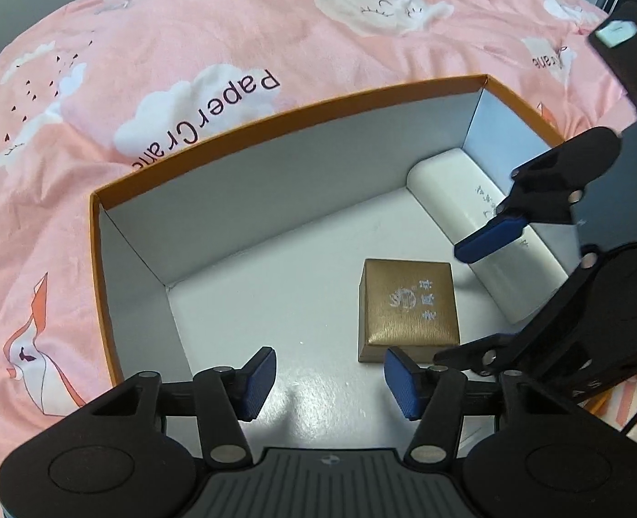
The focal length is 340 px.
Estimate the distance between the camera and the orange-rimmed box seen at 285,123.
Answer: 19.1 cm
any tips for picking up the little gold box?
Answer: grip opposite sides gently, don't crush it
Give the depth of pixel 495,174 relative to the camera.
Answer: 27.0 cm
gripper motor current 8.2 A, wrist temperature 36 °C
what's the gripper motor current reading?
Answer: The gripper motor current is 8.2 A.
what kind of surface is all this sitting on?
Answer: It's on a pink fabric printed with clouds and cartoon figures.
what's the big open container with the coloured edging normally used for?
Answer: storing or holding small items
